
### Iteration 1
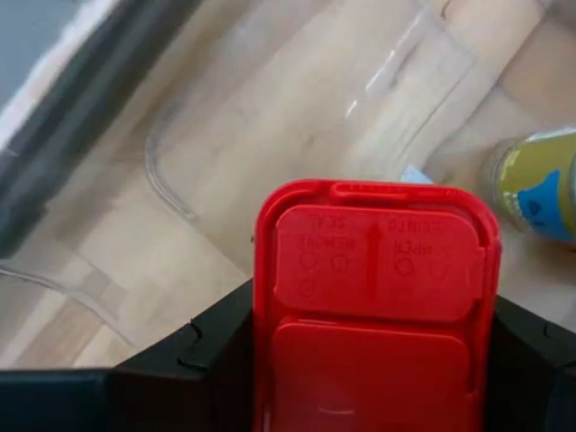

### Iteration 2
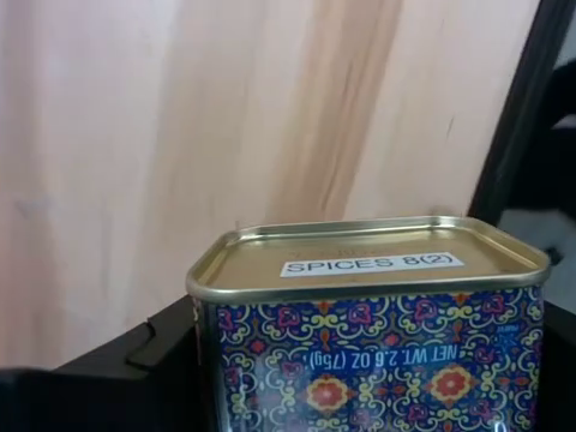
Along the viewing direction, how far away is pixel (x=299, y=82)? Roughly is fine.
Looks like 14 centimetres.

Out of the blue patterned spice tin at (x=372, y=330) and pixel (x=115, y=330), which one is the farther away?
Pixel (x=115, y=330) sits farther back.

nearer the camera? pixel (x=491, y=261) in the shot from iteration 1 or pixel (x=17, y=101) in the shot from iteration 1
The closer one is pixel (x=491, y=261) in the shot from iteration 1.

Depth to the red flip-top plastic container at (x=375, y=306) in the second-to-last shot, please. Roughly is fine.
Somewhere near 7 centimetres.

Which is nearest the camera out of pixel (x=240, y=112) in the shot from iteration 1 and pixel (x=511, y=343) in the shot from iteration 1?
Pixel (x=511, y=343) in the shot from iteration 1 is in front.

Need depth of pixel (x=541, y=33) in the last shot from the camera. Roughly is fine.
Looks like 16 centimetres.

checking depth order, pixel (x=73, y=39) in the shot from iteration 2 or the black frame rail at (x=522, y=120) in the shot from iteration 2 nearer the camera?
It looks like pixel (x=73, y=39) in the shot from iteration 2 is nearer.

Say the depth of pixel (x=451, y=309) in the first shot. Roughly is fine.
7 centimetres, roughly.

